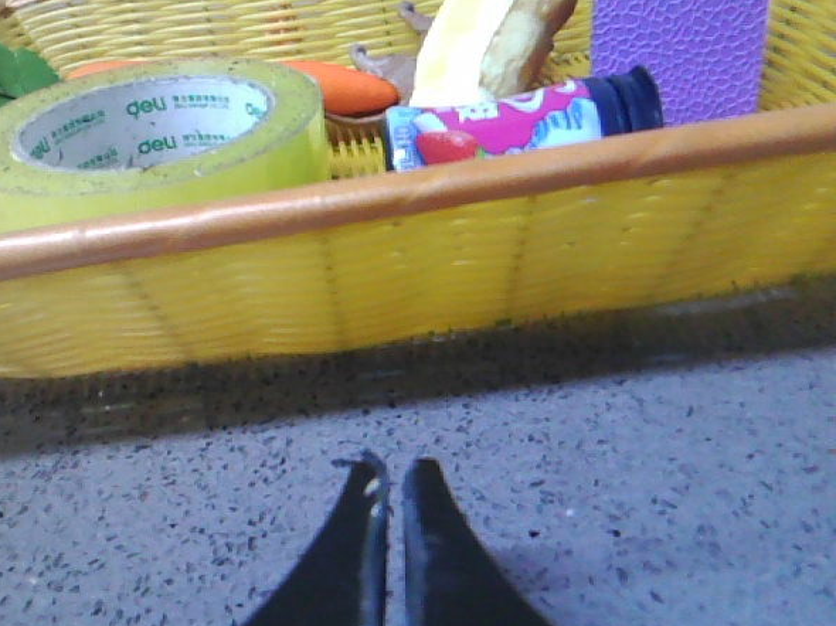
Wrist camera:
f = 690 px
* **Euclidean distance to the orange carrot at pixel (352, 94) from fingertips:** 23.6cm
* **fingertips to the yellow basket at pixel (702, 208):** right: 7.0cm, up: 4.0cm, forward: 5.4cm
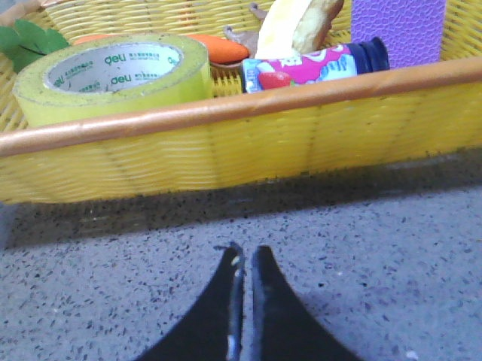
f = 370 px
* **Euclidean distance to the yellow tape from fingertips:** 19.9cm
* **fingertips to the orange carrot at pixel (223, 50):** left: 1.5cm, up: 5.8cm, forward: 22.9cm
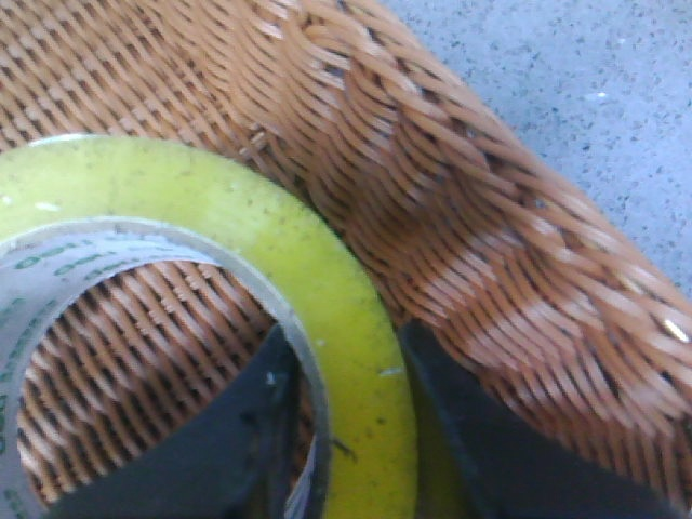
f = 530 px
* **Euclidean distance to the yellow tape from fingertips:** 5.7cm
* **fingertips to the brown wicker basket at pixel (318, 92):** left: 0.7cm, up: 5.8cm, forward: 5.5cm
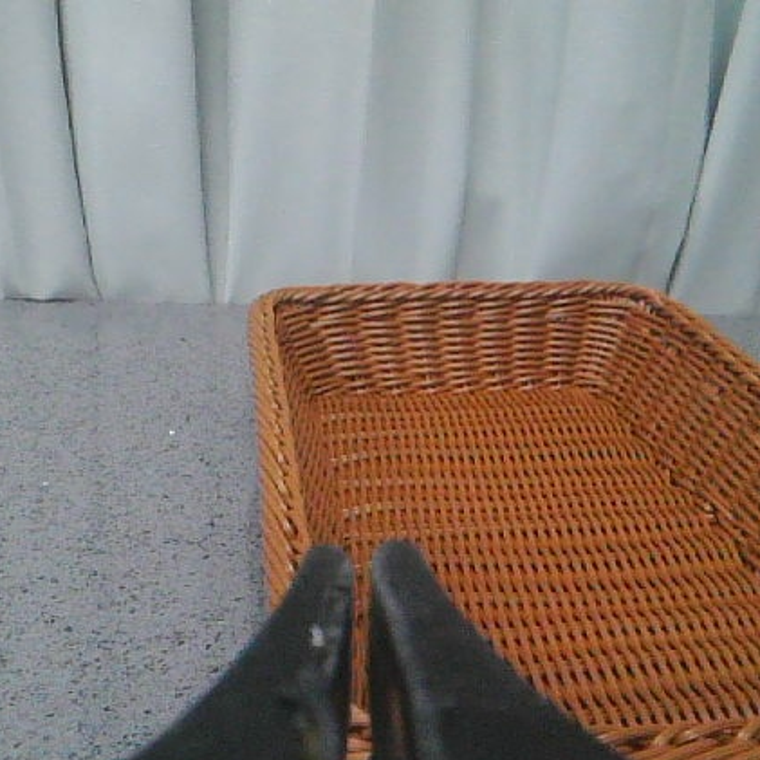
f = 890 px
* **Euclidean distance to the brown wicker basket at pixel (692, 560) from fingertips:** 30.1cm
